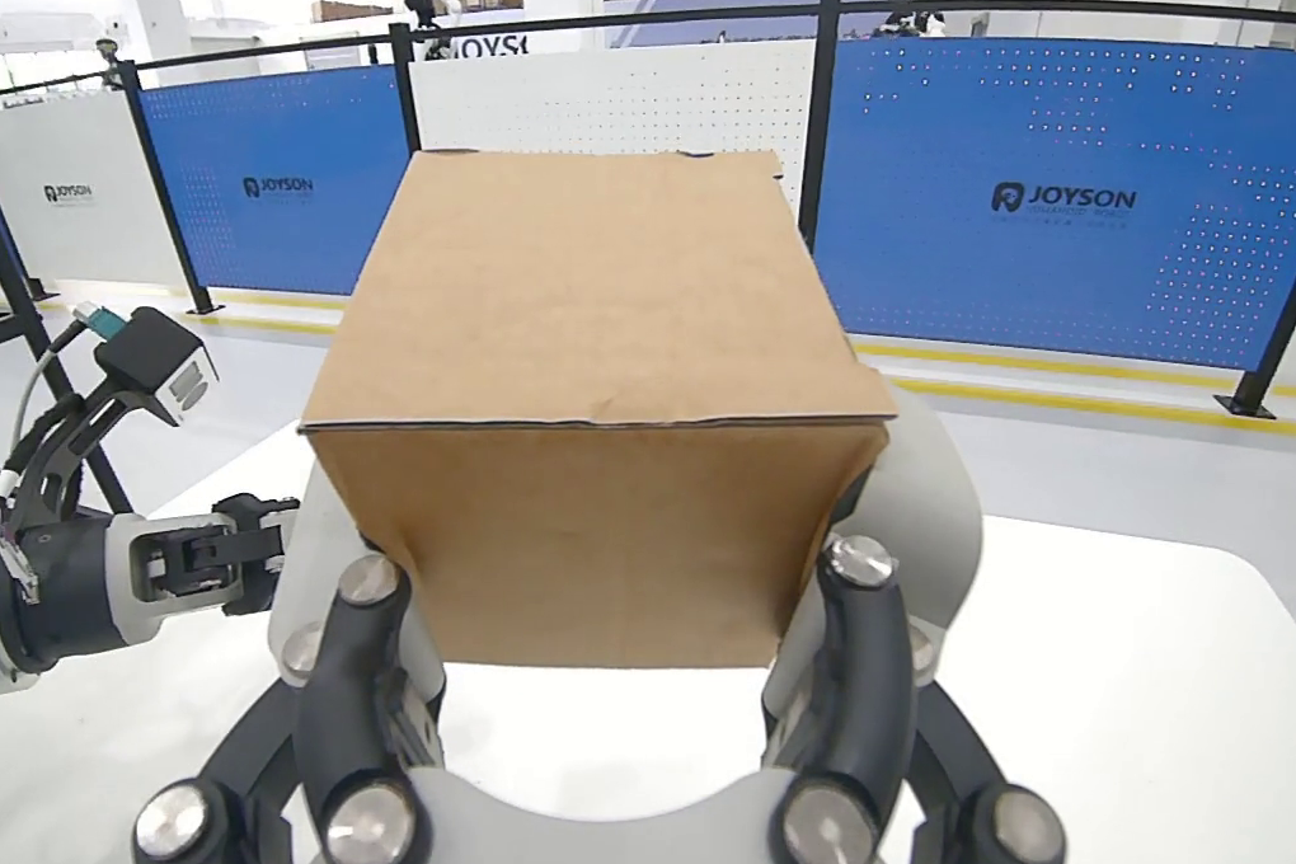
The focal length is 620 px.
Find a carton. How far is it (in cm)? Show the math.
Pixel: (596, 402)
Endpoints: (304, 410), (897, 410)
Span in the image = 897 - 304 = 593 px
Real span ≈ 7.9 cm
Depth = focal length × real span / span in the image = 620 × 7.9 / 593 = 8.3 cm
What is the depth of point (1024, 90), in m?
1.579
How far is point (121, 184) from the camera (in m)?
2.220
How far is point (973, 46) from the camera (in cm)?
156.5
